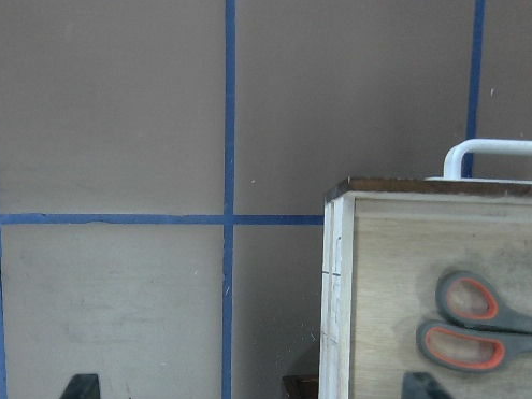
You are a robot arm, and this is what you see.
The handle at pixel (460, 348): how far in front of the fingers, along the direction the hand points? Give it in inches.

Looks like 9.1 inches.

